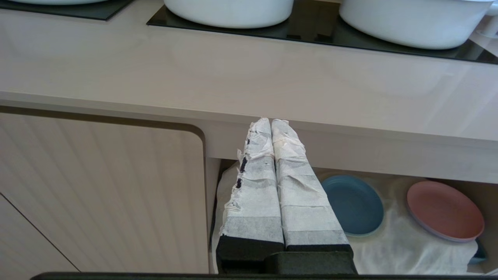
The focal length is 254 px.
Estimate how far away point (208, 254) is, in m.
0.646
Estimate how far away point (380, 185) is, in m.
0.831
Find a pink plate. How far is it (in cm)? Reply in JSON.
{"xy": [443, 210], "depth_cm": 76.7}
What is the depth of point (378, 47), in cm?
55.7
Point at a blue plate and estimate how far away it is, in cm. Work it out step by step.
Pixel: (352, 204)
Edge pixels: (342, 175), (370, 232)
Apparent span = sqrt((370 - 342)^2 + (232 - 175)^2) = 64 px
Actual span: about 18.3 cm
Depth = focal length * actual span / apparent span = 254 * 18.3 / 64 = 72.6 cm
